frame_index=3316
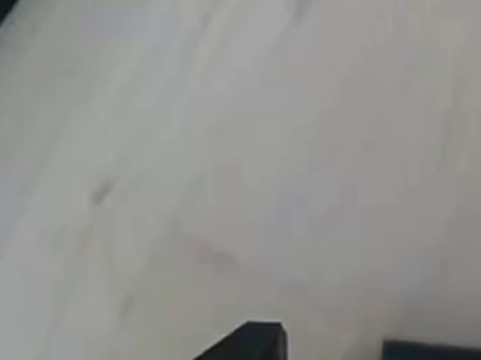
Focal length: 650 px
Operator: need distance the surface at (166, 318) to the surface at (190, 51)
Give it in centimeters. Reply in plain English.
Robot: Around 6.2 centimetres, point to point.
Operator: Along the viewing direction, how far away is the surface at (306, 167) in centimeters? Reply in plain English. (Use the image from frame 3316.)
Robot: 14.7 centimetres from the camera.
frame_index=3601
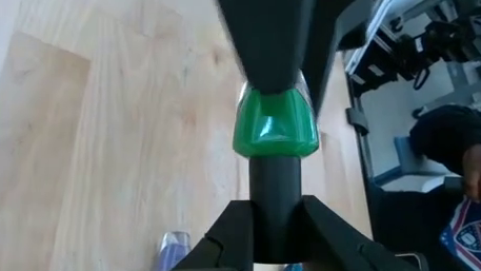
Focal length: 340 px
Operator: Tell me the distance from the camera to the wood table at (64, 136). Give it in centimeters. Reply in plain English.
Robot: Around 21.8 centimetres.
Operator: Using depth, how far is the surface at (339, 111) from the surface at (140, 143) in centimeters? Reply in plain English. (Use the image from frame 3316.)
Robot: About 4.6 centimetres.
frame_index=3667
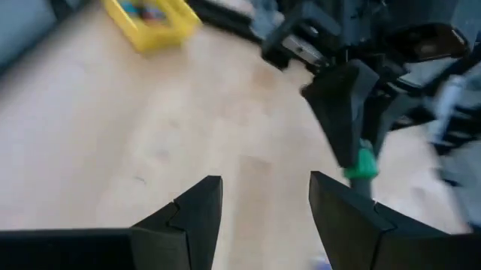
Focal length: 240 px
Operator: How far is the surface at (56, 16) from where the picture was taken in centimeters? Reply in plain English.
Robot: The camera is 35.2 centimetres from the surface at (56, 16).
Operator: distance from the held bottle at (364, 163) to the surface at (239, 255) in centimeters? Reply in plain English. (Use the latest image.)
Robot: Close to 17.1 centimetres.
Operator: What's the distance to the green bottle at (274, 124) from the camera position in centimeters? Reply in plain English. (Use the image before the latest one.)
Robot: Around 10.0 centimetres.
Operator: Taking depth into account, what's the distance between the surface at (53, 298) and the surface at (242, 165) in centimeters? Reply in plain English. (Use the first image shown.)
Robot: Roughly 5.0 centimetres.
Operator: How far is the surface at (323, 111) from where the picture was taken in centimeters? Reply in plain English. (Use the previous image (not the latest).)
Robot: That's 45.8 centimetres.
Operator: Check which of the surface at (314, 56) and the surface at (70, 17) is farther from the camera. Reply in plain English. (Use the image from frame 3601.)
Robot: The surface at (70, 17) is more distant.
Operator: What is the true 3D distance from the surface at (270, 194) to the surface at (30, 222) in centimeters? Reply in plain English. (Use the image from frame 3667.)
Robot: I get 25.4 centimetres.
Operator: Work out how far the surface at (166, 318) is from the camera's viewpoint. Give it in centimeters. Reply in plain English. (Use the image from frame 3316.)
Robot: 14.3 centimetres, roughly.
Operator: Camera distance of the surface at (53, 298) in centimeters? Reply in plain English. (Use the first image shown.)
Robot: Somewhere near 14.8 centimetres.
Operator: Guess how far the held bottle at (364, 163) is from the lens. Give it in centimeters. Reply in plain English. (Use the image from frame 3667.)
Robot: Roughly 17.8 centimetres from the viewpoint.
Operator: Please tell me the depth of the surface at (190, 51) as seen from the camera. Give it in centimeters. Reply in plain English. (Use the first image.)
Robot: That's 15.9 centimetres.
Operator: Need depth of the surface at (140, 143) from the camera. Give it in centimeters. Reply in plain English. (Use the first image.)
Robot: About 15.5 centimetres.
